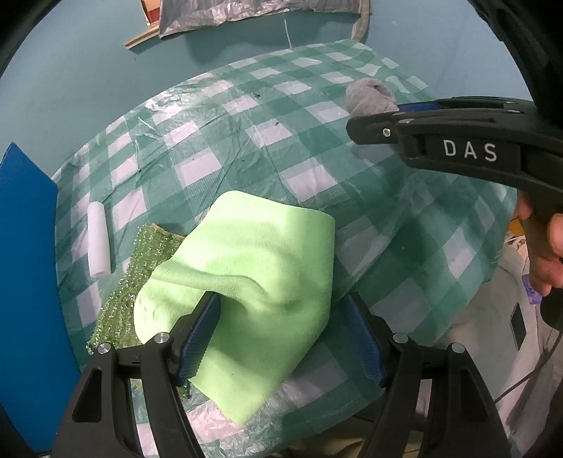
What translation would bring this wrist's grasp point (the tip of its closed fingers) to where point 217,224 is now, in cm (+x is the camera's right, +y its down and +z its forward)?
(-4.0, -4.3, 0.6)

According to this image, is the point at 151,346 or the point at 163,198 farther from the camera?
the point at 163,198

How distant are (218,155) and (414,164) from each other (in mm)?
148

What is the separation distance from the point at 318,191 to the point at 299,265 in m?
0.06

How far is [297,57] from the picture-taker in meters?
0.24

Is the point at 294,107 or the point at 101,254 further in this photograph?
the point at 294,107

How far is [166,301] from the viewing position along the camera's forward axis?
10.4cm

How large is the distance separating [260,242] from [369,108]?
0.11 metres

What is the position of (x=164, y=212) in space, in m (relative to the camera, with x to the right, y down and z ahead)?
(-0.088, -0.019, 0.147)

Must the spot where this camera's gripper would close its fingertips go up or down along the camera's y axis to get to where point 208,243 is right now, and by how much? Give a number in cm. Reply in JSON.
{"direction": "up", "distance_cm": 3.1}

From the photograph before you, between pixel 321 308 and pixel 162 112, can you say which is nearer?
pixel 321 308

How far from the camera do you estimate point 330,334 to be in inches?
4.50

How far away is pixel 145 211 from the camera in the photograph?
14.9 centimetres

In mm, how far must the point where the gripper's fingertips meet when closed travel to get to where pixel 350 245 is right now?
55

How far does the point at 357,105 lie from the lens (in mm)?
110

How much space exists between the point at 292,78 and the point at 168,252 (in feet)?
0.78

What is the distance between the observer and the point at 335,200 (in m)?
0.15

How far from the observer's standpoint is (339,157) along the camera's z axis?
0.528ft

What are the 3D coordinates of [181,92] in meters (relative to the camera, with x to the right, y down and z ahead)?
(-0.129, -0.188, 0.213)

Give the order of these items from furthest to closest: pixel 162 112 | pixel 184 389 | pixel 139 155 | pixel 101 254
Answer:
1. pixel 162 112
2. pixel 139 155
3. pixel 101 254
4. pixel 184 389

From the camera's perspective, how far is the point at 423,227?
135 mm

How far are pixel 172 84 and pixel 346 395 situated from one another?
1.07m

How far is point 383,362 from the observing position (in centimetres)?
6.2

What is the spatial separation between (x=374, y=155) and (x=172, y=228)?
170mm

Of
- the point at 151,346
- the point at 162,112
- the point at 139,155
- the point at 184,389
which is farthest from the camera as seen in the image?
the point at 162,112

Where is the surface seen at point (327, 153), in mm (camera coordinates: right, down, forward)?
(39, -68, 163)

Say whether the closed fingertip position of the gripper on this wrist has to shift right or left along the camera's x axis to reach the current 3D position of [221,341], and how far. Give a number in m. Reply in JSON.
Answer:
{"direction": "left", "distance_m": 0.031}
